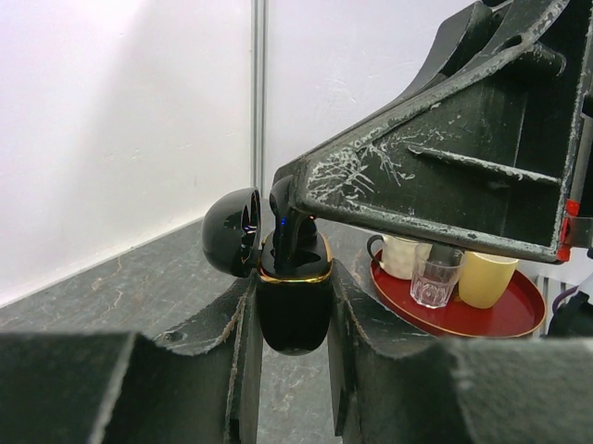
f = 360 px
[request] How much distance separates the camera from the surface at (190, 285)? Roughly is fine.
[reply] roughly 64 cm
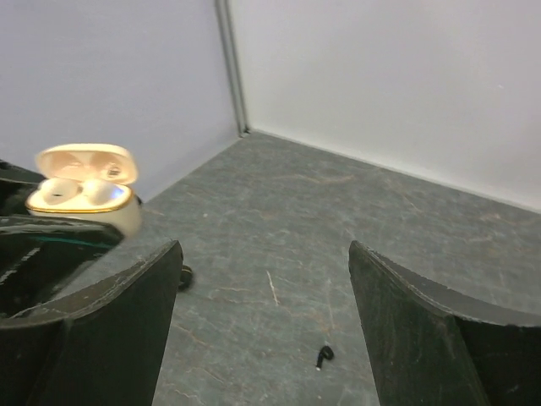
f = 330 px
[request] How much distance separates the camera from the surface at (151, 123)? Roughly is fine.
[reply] roughly 76 cm
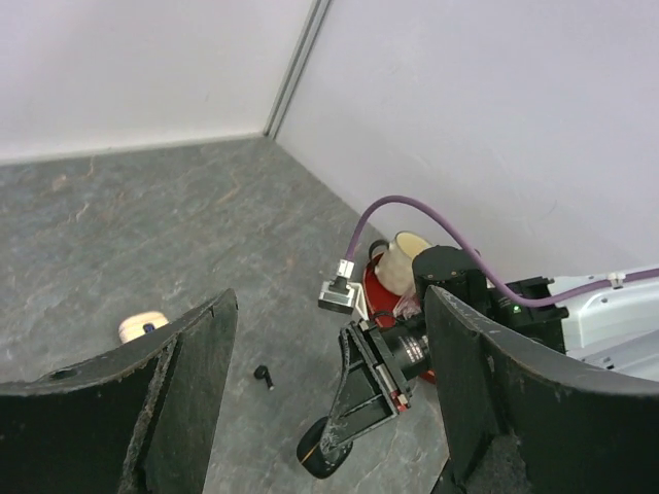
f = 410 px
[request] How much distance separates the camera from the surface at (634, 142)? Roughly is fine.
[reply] roughly 63 cm
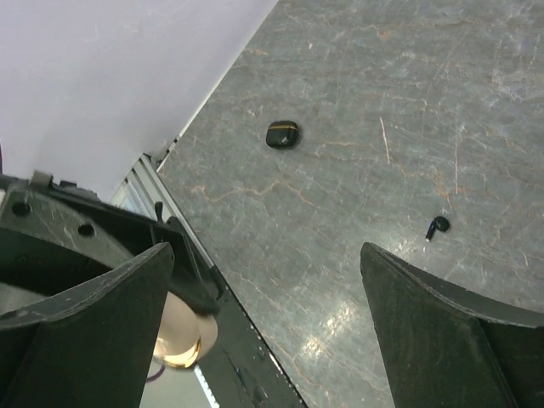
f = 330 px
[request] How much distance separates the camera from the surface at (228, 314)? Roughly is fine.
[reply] roughly 50 cm
